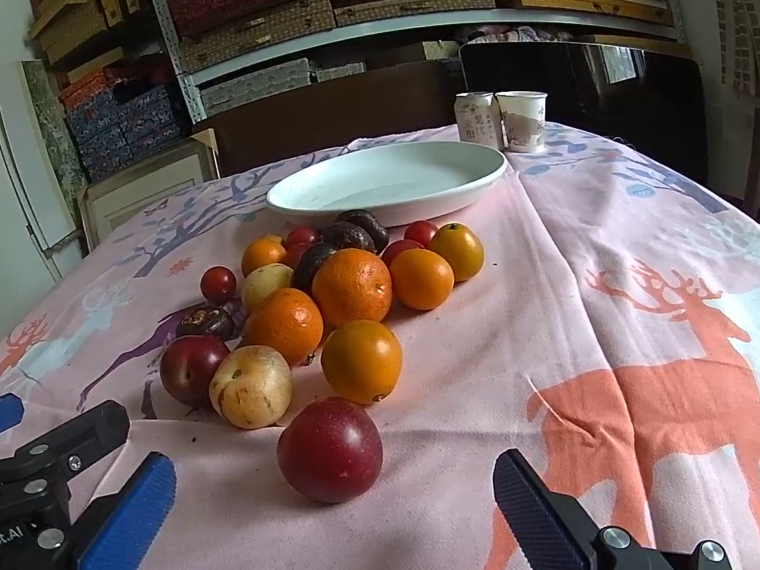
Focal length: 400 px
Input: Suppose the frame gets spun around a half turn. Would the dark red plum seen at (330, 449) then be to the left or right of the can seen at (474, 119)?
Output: right
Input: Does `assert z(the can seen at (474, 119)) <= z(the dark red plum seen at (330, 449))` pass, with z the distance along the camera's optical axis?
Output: no
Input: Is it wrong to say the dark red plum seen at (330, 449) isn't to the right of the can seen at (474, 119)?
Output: no
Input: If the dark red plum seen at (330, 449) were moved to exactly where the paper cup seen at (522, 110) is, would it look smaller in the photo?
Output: yes
